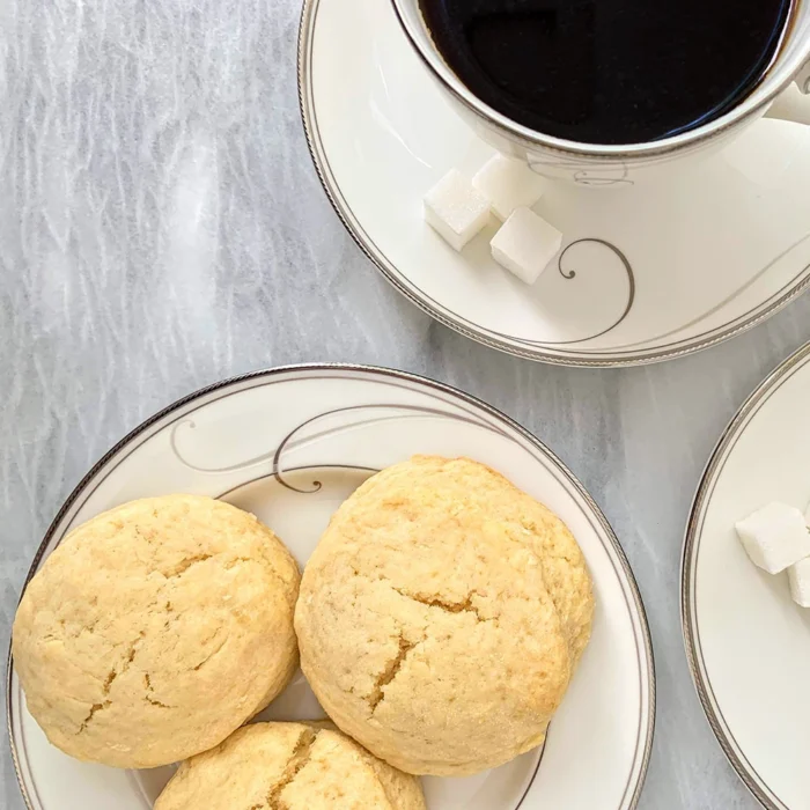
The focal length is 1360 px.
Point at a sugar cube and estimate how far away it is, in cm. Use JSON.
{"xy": [456, 210], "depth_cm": 32.4}
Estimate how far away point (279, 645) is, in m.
0.327
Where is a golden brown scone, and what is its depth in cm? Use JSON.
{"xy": [443, 617], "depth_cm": 31.6}
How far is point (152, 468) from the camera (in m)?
0.340
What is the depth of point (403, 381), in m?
0.335
